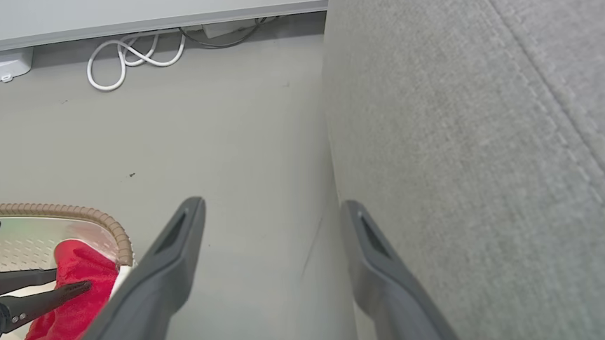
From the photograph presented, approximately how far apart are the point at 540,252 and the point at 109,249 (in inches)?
13.16

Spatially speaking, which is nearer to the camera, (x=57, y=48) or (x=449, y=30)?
(x=449, y=30)

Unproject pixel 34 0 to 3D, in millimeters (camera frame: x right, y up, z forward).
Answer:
(-466, 297, 558)

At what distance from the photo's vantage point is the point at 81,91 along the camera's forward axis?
2.058 feet

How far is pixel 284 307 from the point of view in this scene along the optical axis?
0.391 metres

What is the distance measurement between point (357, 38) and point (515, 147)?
6.36 inches

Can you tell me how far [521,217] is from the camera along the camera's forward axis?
4.28 inches

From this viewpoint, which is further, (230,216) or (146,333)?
(230,216)

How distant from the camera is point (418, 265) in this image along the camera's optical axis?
0.148m

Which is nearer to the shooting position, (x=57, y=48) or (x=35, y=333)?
(x=35, y=333)

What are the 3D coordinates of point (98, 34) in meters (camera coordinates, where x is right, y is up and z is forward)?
(-0.387, 0.258, 0.625)

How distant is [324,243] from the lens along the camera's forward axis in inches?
17.30

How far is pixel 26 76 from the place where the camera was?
659 millimetres

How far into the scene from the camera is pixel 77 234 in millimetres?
312

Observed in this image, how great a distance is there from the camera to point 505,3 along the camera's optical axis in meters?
0.143

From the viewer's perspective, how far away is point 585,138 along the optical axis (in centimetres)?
10.4

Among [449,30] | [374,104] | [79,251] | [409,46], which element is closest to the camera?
[449,30]

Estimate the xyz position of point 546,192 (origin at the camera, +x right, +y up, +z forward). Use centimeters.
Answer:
(7.3, -0.7, 10.5)

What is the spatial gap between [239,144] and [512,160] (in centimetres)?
46.2

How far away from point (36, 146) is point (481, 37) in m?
0.664

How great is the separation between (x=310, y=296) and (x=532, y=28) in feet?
1.128

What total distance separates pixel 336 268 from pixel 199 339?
0.182m

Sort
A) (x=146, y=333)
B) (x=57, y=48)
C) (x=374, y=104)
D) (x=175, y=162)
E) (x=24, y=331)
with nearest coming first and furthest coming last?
(x=146, y=333)
(x=374, y=104)
(x=24, y=331)
(x=175, y=162)
(x=57, y=48)
